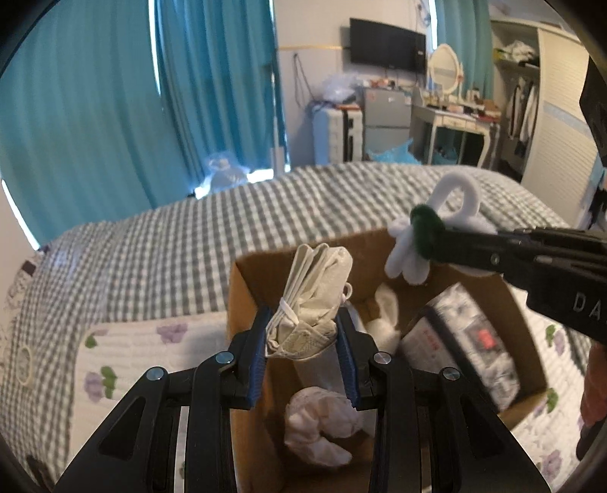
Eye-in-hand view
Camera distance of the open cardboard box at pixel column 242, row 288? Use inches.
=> 7.0 inches
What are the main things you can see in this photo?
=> A cardboard box with white items and a printed packet in it, a checked bedspread, blue-green curtains, a wall-mounted screen, a small fridge, a white dressing table with a mirror, and an open wardrobe.
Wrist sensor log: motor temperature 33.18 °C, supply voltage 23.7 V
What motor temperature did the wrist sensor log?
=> The logged motor temperature was 33.18 °C.
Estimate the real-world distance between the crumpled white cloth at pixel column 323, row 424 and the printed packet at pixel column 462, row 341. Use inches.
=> 4.6 inches
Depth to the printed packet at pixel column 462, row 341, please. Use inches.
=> 5.3 inches
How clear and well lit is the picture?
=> The room is lit well enough to see, but the image is a bit soft and its corners are dark.
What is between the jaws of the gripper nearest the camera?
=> A bundled cream-coloured cloth item
